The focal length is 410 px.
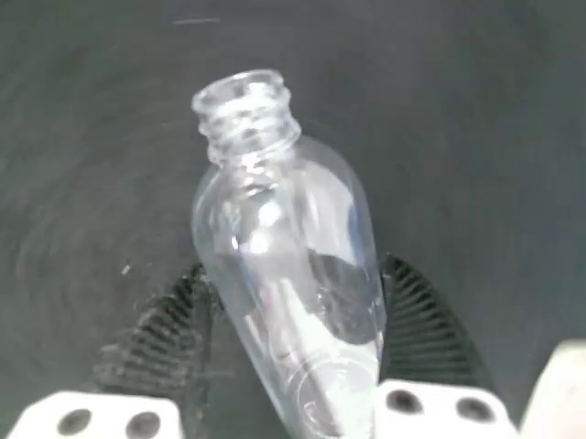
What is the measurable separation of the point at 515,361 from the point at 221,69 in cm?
18.6

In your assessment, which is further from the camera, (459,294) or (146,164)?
(459,294)

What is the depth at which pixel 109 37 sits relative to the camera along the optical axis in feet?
0.45

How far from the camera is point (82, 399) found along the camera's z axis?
0.260ft

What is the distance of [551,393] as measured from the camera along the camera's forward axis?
0.20 m

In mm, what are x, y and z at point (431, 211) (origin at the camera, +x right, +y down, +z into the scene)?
(60, -2, 173)

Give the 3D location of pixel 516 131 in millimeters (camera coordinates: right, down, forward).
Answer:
(94, -35, 171)

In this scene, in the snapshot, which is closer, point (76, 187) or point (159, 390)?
point (159, 390)

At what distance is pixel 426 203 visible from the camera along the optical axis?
172 mm

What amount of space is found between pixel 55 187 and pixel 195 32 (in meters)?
0.07

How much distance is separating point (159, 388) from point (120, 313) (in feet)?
0.27

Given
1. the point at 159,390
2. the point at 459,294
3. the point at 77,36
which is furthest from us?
the point at 459,294

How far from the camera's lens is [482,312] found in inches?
7.42

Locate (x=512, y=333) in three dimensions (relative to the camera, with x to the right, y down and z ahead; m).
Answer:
(0.104, 0.055, 0.194)

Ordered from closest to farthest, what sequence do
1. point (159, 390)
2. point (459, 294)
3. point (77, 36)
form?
point (159, 390) → point (77, 36) → point (459, 294)

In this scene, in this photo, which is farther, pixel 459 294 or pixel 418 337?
pixel 459 294

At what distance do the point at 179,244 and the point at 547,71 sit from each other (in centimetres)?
16.1

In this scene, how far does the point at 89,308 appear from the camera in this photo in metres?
0.16

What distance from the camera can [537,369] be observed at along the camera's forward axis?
20.1 cm

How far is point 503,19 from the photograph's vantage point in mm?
159

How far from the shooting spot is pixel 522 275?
7.37 inches

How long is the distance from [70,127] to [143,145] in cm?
2.4

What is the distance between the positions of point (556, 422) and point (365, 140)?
0.17m
